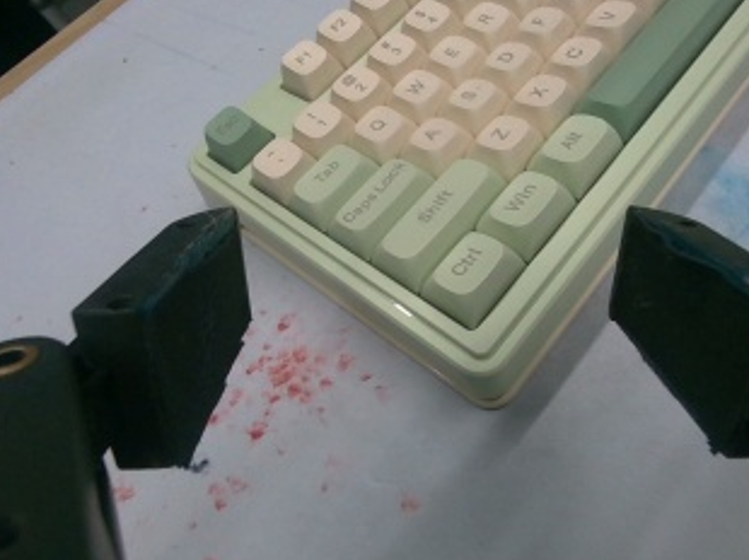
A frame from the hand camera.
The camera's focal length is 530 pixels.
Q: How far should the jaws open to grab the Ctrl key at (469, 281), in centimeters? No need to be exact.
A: 2cm
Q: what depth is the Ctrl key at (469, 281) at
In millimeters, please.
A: 129mm
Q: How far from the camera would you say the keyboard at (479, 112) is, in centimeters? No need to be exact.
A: 16cm
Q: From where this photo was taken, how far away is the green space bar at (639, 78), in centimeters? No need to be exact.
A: 15cm
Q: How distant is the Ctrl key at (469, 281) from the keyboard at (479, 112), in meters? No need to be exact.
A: 0.06m
